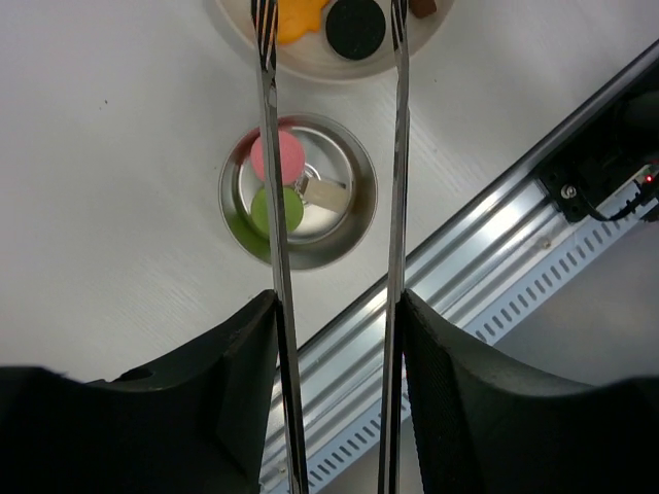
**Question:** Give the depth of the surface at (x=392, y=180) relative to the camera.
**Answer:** 36.3 cm.

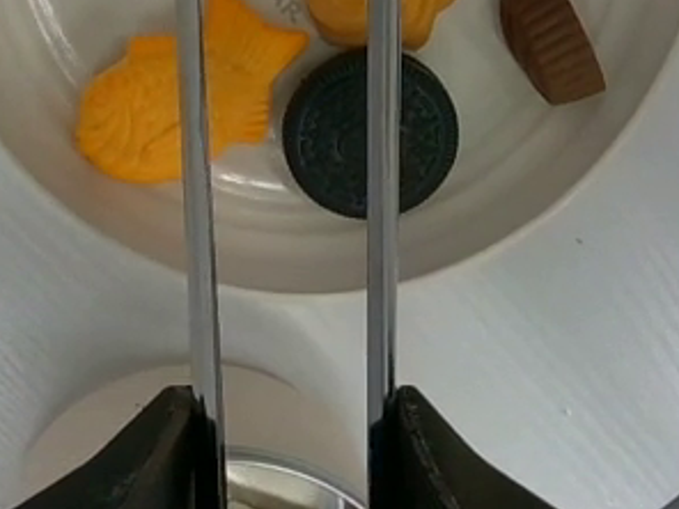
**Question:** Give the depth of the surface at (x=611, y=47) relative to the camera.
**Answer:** 25.4 cm.

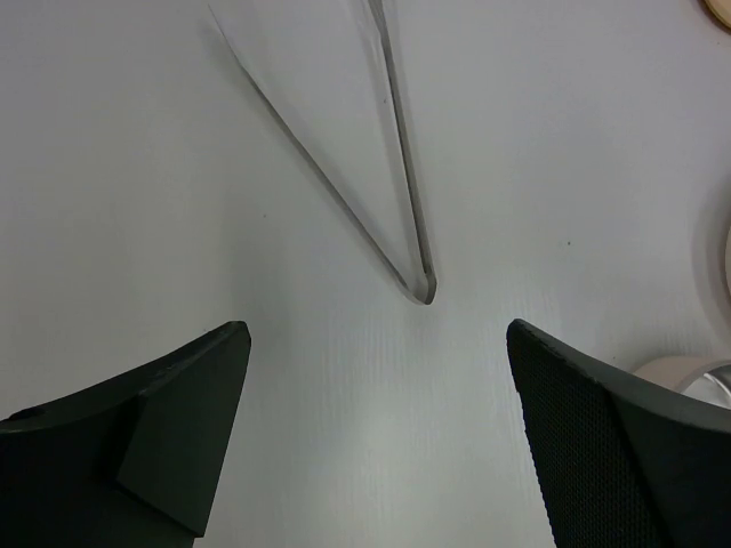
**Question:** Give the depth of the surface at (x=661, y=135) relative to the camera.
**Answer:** 37.3 cm.

